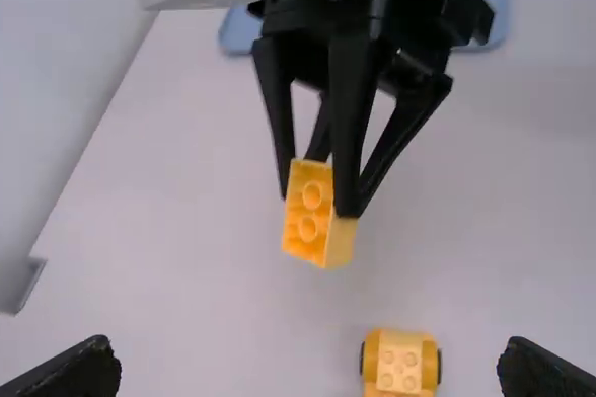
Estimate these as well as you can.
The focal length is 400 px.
Query: How far to the left or right of where the gripper is pointing is the yellow block near x=318, y=237?
Result: right: 0.7cm
Query: From the camera, how far is the yellow block near x=318, y=237?
Result: 18.8cm
